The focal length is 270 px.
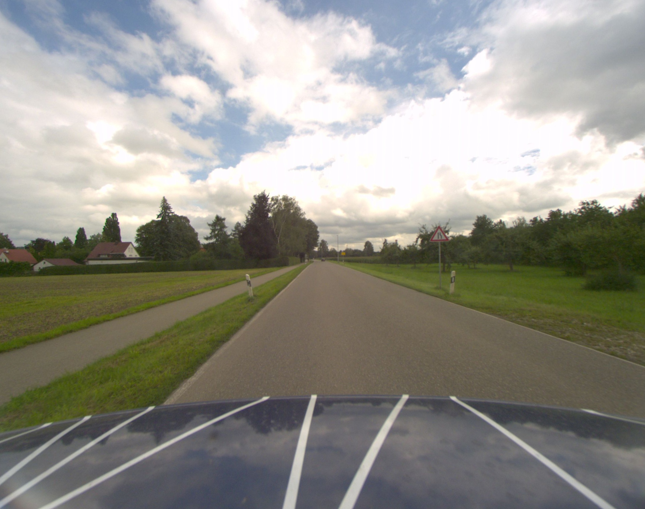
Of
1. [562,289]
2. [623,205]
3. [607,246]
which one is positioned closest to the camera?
[607,246]

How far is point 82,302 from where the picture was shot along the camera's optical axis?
52.9ft

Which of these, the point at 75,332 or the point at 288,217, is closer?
the point at 75,332

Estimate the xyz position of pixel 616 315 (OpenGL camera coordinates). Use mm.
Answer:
(8333, -1735, -7922)

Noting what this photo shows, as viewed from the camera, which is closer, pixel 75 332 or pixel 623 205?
pixel 75 332

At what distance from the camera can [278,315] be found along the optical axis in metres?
7.82

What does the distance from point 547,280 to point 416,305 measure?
21628mm

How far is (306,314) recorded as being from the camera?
792 cm

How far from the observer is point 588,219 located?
44071mm

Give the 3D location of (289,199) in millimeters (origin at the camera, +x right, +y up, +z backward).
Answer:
(-9835, 16251, -79703)

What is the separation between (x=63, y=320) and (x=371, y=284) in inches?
580

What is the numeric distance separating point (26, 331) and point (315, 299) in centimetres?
1005

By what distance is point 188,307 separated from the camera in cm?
1199

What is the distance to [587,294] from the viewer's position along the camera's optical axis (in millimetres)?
15154

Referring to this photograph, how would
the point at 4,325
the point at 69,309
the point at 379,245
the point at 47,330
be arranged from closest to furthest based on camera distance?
1. the point at 47,330
2. the point at 4,325
3. the point at 69,309
4. the point at 379,245

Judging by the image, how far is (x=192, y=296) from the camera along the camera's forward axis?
15.2 metres

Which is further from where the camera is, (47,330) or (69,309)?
(69,309)

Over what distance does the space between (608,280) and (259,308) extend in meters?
19.2

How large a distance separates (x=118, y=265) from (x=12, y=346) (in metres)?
84.6

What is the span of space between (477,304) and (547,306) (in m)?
2.17

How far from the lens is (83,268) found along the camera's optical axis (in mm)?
75803

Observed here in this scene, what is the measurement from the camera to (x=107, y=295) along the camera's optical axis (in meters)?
20.8

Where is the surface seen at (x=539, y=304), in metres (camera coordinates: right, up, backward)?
(7.56, -1.75, -9.67)
